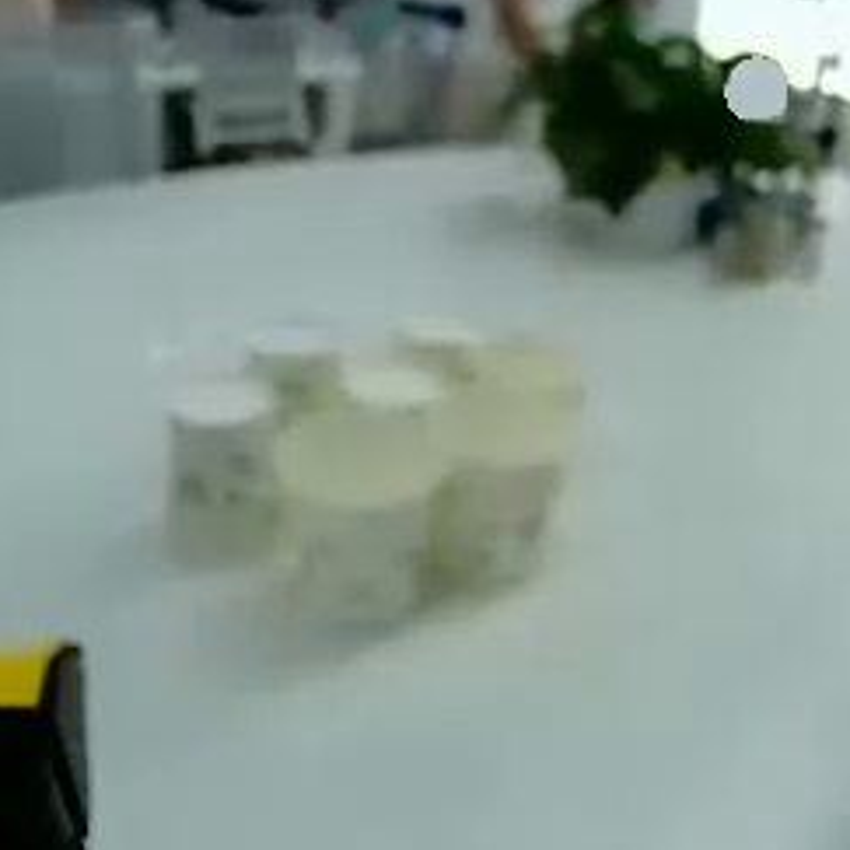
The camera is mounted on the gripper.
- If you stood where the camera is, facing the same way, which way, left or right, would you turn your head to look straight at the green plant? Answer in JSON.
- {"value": "right"}
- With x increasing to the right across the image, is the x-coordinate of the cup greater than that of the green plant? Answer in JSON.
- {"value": "no"}
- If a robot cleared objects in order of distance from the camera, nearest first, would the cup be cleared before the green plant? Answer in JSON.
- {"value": "yes"}
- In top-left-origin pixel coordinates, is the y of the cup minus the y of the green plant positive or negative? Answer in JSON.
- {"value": "positive"}
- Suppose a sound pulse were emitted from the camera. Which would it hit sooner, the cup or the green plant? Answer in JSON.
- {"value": "the cup"}
